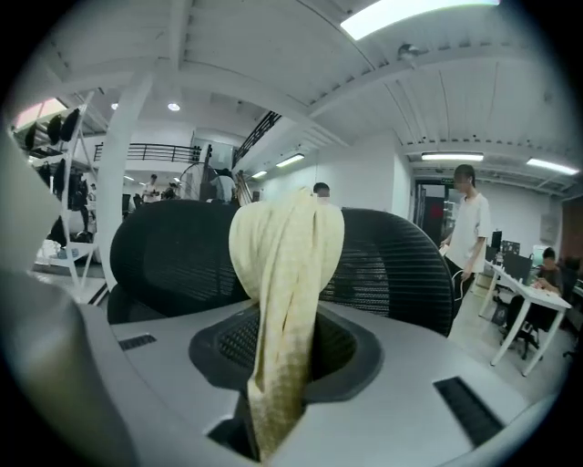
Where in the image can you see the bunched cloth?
(287, 275)

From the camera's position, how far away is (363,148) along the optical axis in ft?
7.787

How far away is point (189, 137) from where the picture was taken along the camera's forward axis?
185.16 inches

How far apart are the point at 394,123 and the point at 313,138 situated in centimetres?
173.6

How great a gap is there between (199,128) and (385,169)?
7288 millimetres

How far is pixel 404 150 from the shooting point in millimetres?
2281

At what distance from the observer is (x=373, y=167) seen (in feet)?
7.424

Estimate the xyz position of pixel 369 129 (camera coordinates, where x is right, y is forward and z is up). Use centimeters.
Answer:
(151.6, 214.0, 200.0)

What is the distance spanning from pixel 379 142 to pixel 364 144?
1.025ft

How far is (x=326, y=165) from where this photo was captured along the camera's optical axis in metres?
3.159

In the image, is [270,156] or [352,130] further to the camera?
[270,156]

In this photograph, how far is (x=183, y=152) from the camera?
484.6 centimetres

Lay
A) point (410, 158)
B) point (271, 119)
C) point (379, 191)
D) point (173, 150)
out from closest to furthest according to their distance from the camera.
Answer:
1. point (379, 191)
2. point (410, 158)
3. point (271, 119)
4. point (173, 150)

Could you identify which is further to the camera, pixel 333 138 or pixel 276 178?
pixel 276 178

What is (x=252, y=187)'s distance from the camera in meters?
5.538

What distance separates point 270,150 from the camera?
3.403 m

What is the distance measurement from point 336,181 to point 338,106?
1.554 m

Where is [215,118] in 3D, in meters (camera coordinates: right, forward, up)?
(-3.118, 4.234, 4.621)
